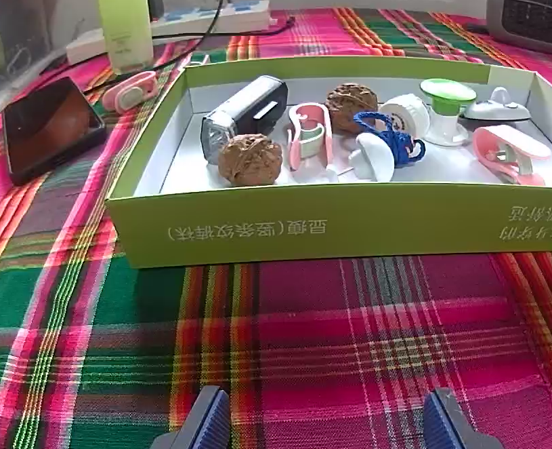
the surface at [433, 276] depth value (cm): 15.4
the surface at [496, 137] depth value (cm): 19.4
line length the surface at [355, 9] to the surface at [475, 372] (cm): 54.8
